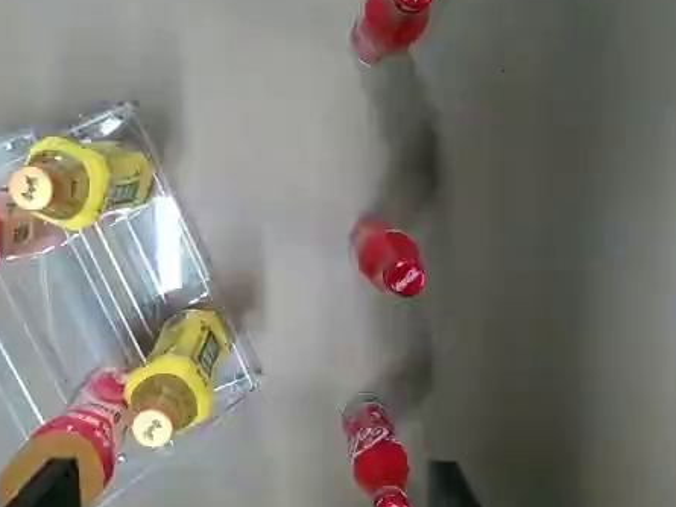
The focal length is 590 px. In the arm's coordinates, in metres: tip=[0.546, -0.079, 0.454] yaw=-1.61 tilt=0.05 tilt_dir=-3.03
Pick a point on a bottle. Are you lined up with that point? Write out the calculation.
Bottle: pixel (392, 23)
Spot straight below the gripper: (283, 248)
Offset right in the image: about 0.084 m
Offset up in the image: about 0.182 m
Image right, in the arm's axes = (cos(yaw), sin(yaw)) = (cos(-1.61), sin(-1.61)) = (-0.039, -0.999)
Image up, in the arm's axes = (-sin(yaw), cos(yaw)) = (0.999, -0.039)
Move = offset right * image right + offset up * image up = 0.084 * (-0.039, -0.999) + 0.182 * (0.999, -0.039) = (0.179, -0.091) m
Goal = tip + move = (0.546, -0.079) + (0.179, -0.091) = (0.725, -0.170) m
Distance to move = sqrt(0.179^2 + (-0.091)^2) = 0.201 m
Lined up (within 0.02 m)? 0.201 >= 0.02, so no
